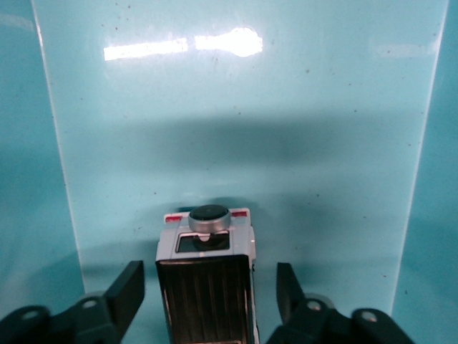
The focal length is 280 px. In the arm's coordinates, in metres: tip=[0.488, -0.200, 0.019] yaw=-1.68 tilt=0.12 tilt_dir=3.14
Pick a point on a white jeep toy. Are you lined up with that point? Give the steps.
White jeep toy: pixel (208, 276)
Where the gripper would land: (212, 274)
Gap right in the picture ≈ 0.000 m
Gap up in the picture ≈ 0.020 m
Picture right, in the arm's axes = (cos(yaw), sin(yaw)) = (cos(-1.68), sin(-1.68)) = (-0.109, -0.994)
Picture up, in the arm's axes = (-sin(yaw), cos(yaw)) = (0.994, -0.109)
Move = gap right * picture right + gap up * picture up = 0.000 * (-0.109, -0.994) + 0.020 * (0.994, -0.109) = (0.020, -0.002) m
Target = tip + move = (0.488, -0.200) + (0.020, -0.002) = (0.508, -0.202) m
Length of the move = sqrt(0.020^2 + (-0.002)^2) = 0.02010 m
Lined up (within 0.02 m)? 0.02010 >= 0.02, so no
